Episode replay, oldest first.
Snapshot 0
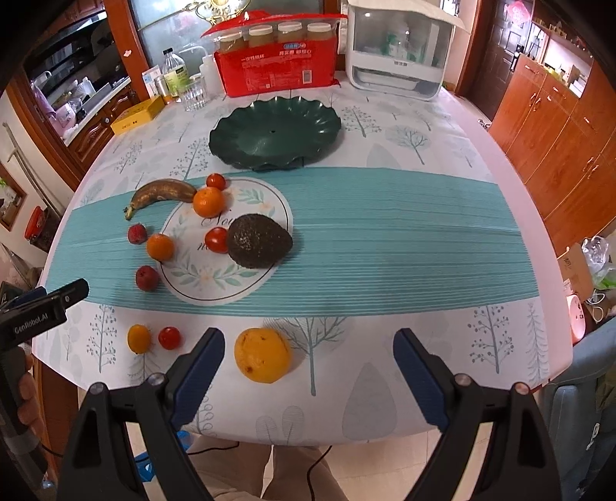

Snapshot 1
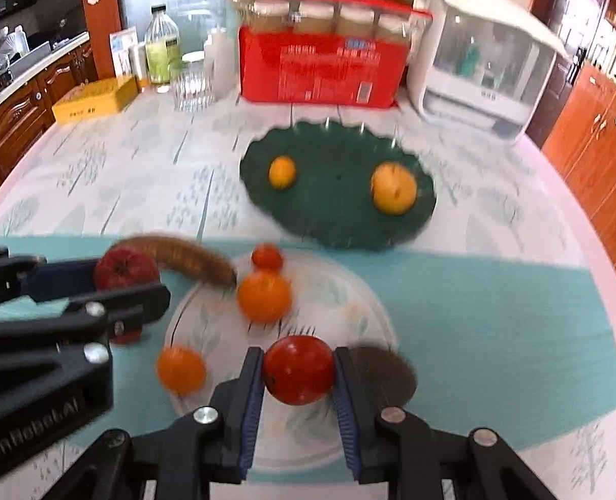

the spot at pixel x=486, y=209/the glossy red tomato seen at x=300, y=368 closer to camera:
the glossy red tomato seen at x=300, y=368
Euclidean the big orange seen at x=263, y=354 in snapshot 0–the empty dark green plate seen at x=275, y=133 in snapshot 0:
374 millimeters
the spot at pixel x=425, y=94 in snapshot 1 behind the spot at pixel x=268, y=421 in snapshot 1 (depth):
296 millimeters
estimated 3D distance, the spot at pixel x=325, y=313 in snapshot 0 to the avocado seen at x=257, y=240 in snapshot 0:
106 millimeters
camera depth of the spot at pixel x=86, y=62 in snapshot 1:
1290 millimeters
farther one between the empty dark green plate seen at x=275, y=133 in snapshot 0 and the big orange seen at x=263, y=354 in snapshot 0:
the empty dark green plate
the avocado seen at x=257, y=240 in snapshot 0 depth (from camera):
235 millimeters
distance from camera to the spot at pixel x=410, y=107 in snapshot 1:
572 millimeters
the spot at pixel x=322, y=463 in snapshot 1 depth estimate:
196 millimeters
